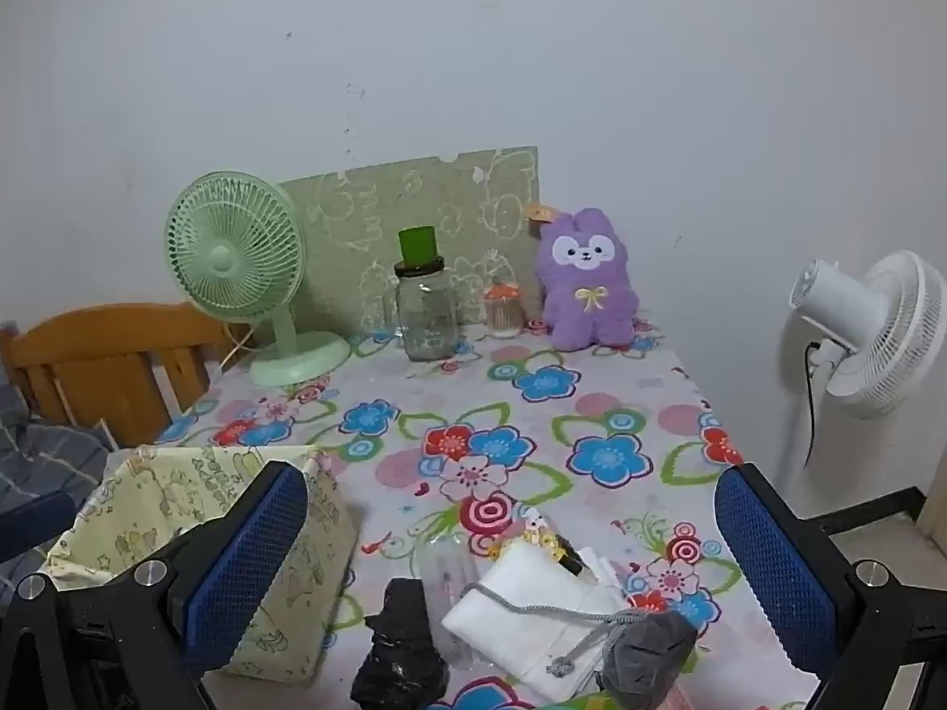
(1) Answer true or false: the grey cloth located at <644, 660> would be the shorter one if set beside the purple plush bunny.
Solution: true
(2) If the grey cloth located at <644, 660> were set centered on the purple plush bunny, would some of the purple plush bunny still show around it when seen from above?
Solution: yes
